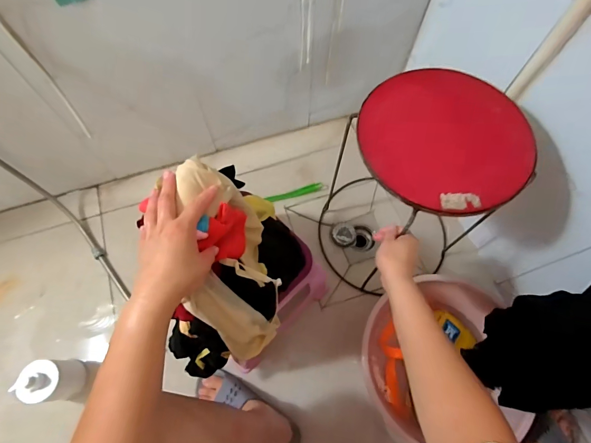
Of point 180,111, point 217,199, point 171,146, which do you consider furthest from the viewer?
point 171,146

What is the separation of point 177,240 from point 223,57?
59.8 cm

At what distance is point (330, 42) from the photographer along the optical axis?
840 millimetres

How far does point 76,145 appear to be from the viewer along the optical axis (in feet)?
2.925

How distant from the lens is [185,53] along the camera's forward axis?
77.6 centimetres

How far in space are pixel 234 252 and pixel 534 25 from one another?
25.49 inches

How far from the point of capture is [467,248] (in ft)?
3.204

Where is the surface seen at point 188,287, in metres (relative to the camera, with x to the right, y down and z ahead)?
(-0.118, 0.073, 0.374)

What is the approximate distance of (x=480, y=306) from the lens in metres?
0.825

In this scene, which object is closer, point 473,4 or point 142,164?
point 473,4

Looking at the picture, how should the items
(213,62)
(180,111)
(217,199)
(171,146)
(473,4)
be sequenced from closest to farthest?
(217,199) < (473,4) < (213,62) < (180,111) < (171,146)

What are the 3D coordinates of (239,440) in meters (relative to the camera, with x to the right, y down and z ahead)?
(-0.086, 0.336, 0.520)

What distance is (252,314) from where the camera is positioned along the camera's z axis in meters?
0.438

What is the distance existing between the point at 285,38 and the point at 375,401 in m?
0.825

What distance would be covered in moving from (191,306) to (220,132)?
2.280 ft

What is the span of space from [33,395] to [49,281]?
30.6 centimetres

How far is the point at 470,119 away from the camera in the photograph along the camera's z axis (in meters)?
0.555

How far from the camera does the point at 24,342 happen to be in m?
0.855

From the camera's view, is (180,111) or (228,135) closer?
(180,111)

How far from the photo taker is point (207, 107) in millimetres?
930

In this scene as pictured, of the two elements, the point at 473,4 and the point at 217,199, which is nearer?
the point at 217,199

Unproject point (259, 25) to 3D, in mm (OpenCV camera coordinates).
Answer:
(-81, -439, 758)

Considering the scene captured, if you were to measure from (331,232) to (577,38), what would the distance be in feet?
2.120
